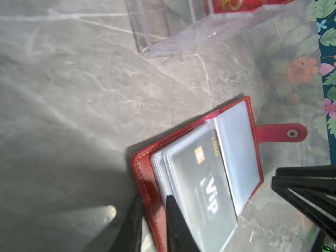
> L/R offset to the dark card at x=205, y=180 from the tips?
41 mm to the right
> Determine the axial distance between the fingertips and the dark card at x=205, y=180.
26 mm
